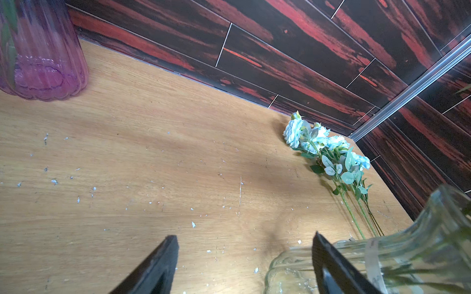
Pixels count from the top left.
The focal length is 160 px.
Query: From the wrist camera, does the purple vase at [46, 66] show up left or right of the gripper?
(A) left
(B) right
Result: (A) left
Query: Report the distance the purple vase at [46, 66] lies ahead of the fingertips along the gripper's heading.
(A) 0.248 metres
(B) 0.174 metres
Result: (B) 0.174 metres
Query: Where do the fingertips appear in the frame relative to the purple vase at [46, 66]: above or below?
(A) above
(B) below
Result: (B) below
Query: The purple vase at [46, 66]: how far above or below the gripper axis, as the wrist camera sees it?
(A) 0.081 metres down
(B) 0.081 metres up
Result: (B) 0.081 metres up
